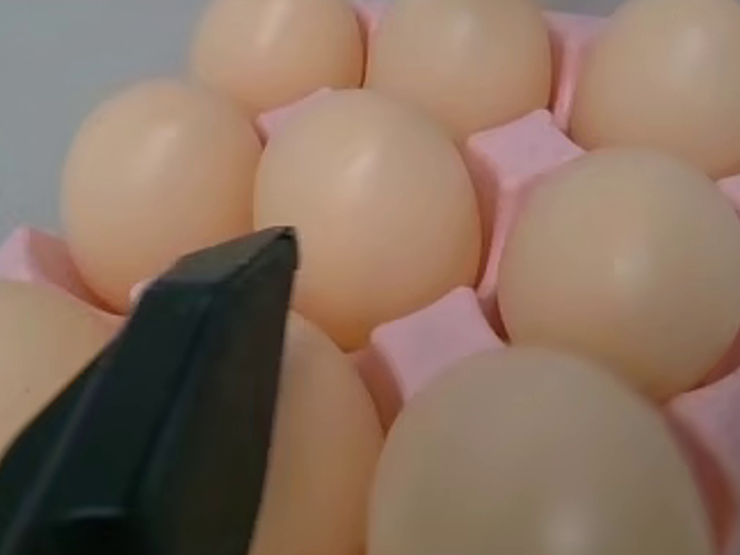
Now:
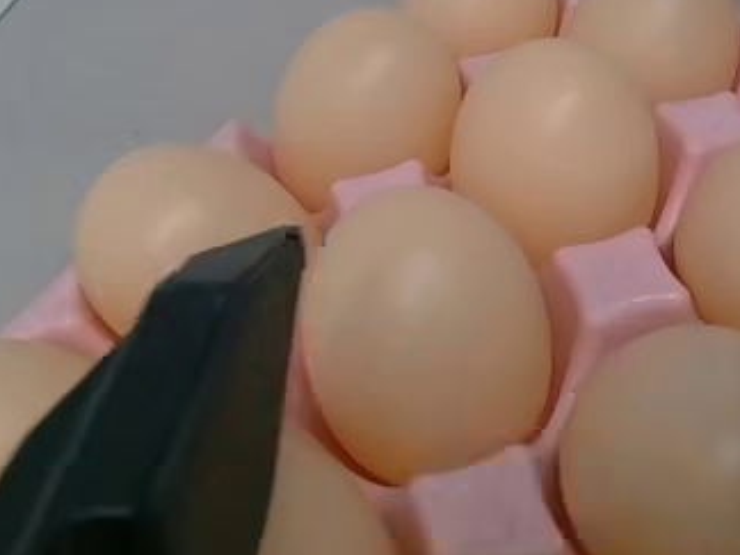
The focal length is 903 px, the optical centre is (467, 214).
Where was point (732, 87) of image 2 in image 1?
[547, 103]
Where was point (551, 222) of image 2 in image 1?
[365, 298]
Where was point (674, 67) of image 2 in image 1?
[482, 93]
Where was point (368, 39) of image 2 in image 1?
[149, 118]
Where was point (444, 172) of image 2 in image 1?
hidden
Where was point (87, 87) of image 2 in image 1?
out of view
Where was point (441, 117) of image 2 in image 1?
[240, 192]
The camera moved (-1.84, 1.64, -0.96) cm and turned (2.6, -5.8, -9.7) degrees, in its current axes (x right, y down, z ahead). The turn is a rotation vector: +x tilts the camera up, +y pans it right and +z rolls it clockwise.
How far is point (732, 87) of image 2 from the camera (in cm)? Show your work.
Same point in image 1: (547, 103)
Lens distortion: small
Corrected for the turn = (547, 103) rotated by (-2.6, 5.8, 9.7) degrees = (654, 166)
Parallax in y = 166 − 87 = 79 px
Pixels from centre = 166 − 214 = -48 px
Depth = (focal length × move down − pixels from centre × move ahead) ÷ parallax = (903 × 1.64 − (-48) × (-0.96)) ÷ 79 = (1480.92 − 46.08) ÷ 79 = 1434.84 ÷ 79 = 18.2 cm
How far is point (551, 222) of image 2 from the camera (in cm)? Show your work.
Same point in image 1: (365, 298)
Lens distortion: small
Corrected for the turn = (365, 298) rotated by (-2.6, 5.8, 9.7) degrees = (440, 328)
Parallax in x = 440 − 551 = -111 px
Pixels from centre = 440 − 467 = -27 px
Depth = (focal length × move right − pixels from centre × move ahead) ÷ parallax = (903 × (-1.84) − (-27) × (-0.96)) ÷ (-111) = (-1661.52 − 25.92) ÷ (-111) = -1687.44 ÷ (-111) = 15.2 cm
